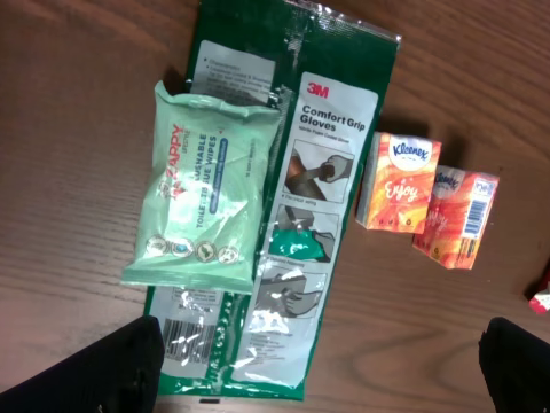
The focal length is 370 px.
Would moving right or moving left take the gripper toward the green glove pack seen at (x=289, y=57)? Answer: left
Getting the barcode seen at (x=187, y=336) to the green glove pack seen at (x=289, y=57) means moving it which way on screen, right or left? Answer: right
Which vertical direction in the frame gets the barcode seen at (x=187, y=336) over to the green glove pack seen at (x=289, y=57)? Answer: up
